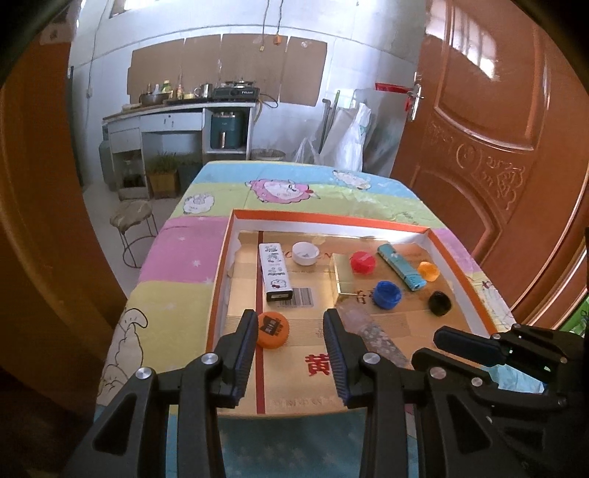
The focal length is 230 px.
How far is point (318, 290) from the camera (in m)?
0.226
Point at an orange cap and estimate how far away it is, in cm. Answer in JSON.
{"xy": [272, 334], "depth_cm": 17.0}
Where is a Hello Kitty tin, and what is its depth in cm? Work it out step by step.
Position in the image: (277, 282)
Edge pixels: (262, 273), (286, 269)
Size in pixels = sqrt((286 - 262)^2 + (273 - 269)^2) = 24 px
Physical size ≈ 2.4 cm
Distance = focal length * physical size / size in pixels = 230 * 2.4 / 24 = 23.0 cm
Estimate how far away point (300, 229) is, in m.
0.296
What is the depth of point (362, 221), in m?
0.298
